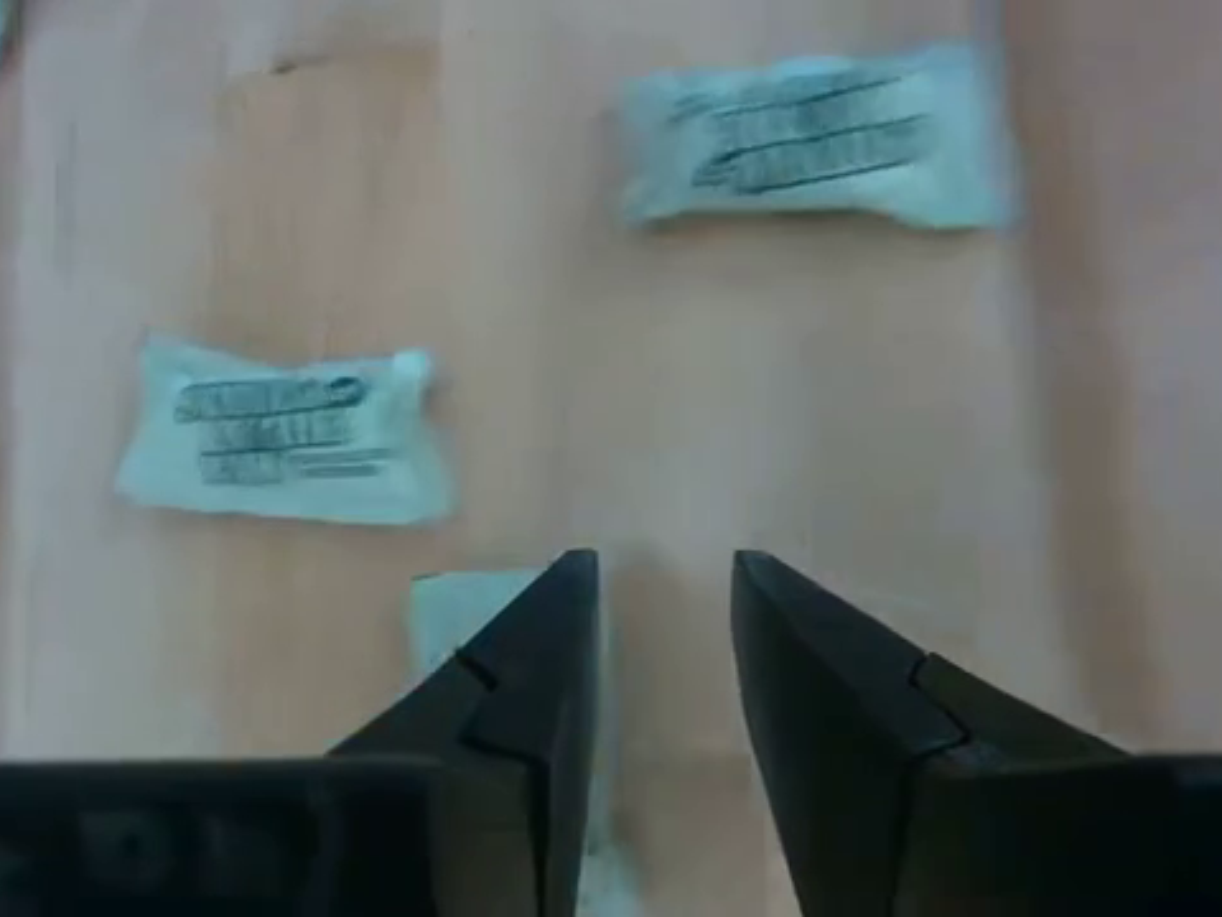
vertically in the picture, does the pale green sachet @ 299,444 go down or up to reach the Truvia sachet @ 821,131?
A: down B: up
B
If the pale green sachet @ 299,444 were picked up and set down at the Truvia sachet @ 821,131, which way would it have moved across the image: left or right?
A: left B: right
B
